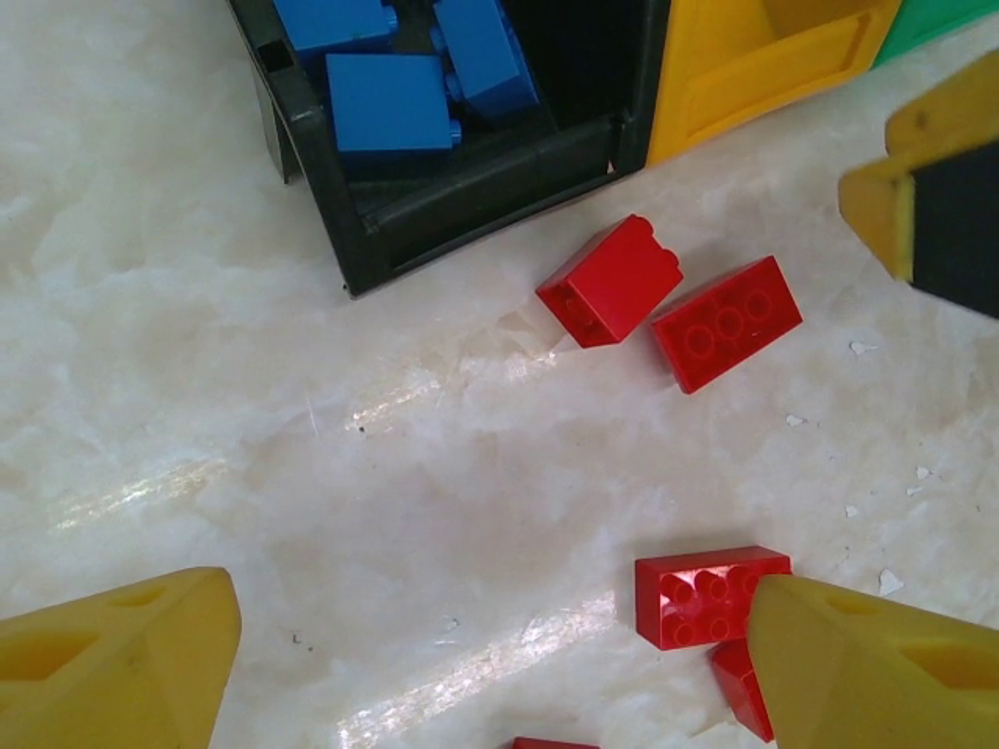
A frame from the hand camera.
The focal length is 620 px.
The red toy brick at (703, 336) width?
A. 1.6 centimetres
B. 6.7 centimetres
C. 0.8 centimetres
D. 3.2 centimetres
D
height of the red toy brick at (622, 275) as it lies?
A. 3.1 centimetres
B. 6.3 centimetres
A
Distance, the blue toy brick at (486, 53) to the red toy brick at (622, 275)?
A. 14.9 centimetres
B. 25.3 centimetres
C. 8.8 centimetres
C
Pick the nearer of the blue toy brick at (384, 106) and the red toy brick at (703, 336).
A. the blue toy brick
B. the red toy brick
A
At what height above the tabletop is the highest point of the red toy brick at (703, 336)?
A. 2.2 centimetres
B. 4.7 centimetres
A
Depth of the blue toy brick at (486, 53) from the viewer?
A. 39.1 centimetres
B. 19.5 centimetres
B
